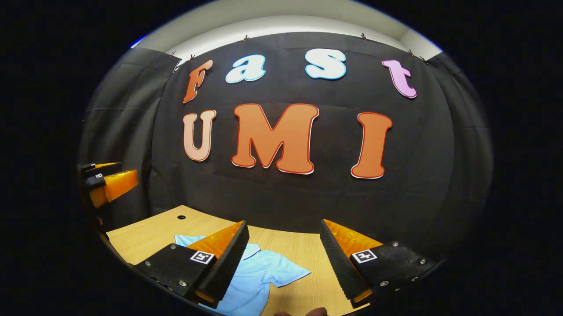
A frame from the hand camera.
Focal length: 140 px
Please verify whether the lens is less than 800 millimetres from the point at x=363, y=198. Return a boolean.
True
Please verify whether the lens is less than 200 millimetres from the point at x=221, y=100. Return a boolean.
False
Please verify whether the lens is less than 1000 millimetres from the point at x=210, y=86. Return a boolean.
True
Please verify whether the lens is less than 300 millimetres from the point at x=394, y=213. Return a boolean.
False
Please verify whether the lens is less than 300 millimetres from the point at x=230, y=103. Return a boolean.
False
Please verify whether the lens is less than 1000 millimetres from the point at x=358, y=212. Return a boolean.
True
